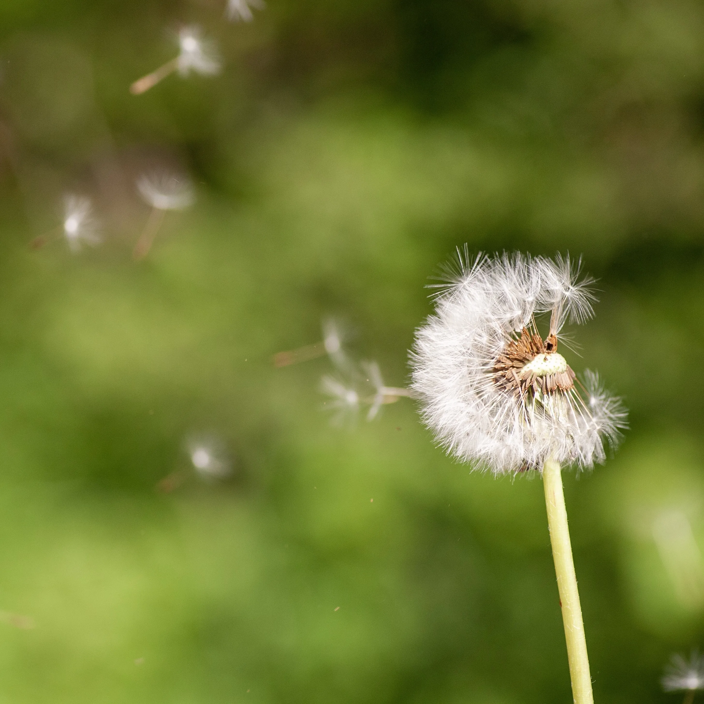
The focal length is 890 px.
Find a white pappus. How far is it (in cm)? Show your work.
Position in the image: (512, 367)
Edges: (465, 247), (541, 467)
Apparent span = √((541 - 465)² + (467 - 247)²) = 233 px
Real span ≈ 4.1 cm
Depth = focal length · real span / apparent span = 890 · 4.1 / 233 = 15.7 cm
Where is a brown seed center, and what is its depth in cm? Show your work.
Position in the image: (532, 367)
Edges: (494, 363), (574, 372)
Apparent span = √((574 - 494)² + (372 - 363)²) = 81 px
Real span ≈ 1.4 cm
Depth = focal length · real span / apparent span = 890 · 1.4 / 81 = 15.4 cm
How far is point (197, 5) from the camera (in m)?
0.214
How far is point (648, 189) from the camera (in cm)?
21.4
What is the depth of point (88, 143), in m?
0.216
